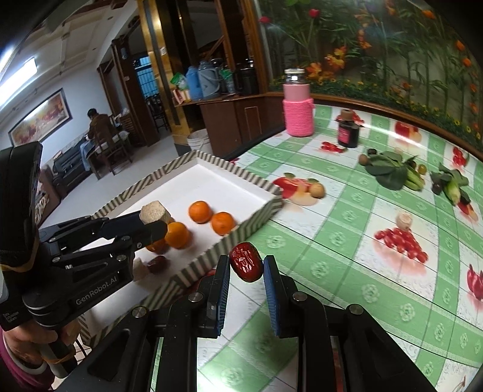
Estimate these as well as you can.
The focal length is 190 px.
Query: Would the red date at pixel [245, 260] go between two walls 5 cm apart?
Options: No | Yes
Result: Yes
